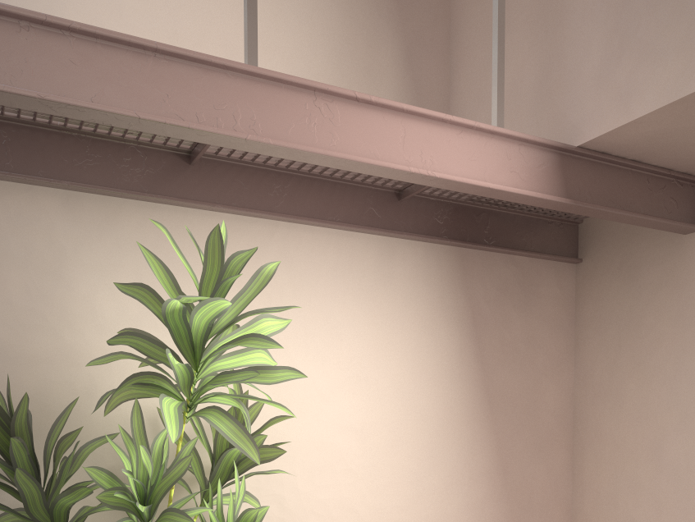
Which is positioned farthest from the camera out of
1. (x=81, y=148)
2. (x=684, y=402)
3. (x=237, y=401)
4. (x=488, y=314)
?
(x=488, y=314)

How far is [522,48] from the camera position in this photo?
321cm

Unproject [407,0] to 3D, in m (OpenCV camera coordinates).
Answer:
(0.27, -1.09, 3.65)

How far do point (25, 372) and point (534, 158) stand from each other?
74.4 inches

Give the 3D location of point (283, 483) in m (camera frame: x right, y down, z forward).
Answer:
(-0.26, 0.86, 2.86)

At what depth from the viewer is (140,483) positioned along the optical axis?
191 centimetres

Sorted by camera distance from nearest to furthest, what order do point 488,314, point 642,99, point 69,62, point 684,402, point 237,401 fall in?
point 69,62
point 237,401
point 642,99
point 684,402
point 488,314

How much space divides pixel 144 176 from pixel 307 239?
640 mm

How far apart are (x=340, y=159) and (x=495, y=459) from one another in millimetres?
1645

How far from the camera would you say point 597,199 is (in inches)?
113

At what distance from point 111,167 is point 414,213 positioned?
1.22 meters

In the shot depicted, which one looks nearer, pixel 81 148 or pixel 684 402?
pixel 81 148

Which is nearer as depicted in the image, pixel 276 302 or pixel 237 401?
pixel 237 401

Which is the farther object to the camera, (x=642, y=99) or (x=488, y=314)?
(x=488, y=314)

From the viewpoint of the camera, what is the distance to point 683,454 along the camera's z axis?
9.64 feet

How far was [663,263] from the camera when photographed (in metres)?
3.22

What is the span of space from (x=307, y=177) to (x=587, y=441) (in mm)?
1766

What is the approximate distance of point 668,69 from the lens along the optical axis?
250 centimetres

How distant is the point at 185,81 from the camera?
2.25 metres

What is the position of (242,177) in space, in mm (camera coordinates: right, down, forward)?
(-390, -294, 3025)

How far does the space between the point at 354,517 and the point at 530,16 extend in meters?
2.08

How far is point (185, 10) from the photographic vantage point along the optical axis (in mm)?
3179

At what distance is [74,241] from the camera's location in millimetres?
2725
